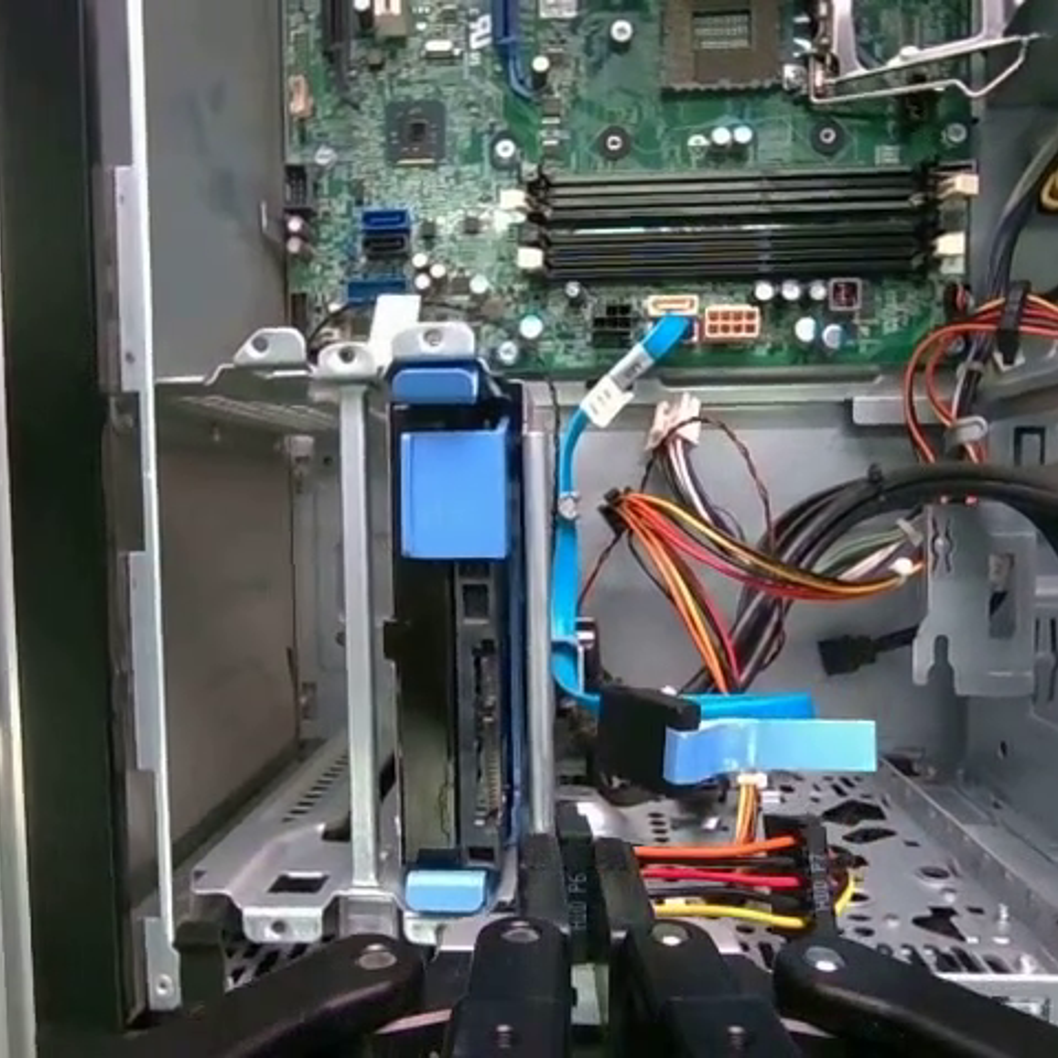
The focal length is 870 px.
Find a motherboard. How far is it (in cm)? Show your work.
Position in the image: (565, 170)
Edge pixels: (285, 188), (942, 188)
Apparent span = 942 - 285 = 657 px
Real span ≈ 22.6 cm
Distance from the camera = focal length · real span / apparent span = 870 · 22.6 / 657 = 29.9 cm
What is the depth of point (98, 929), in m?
0.172
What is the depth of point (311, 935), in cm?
18.4
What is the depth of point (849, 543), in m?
0.306
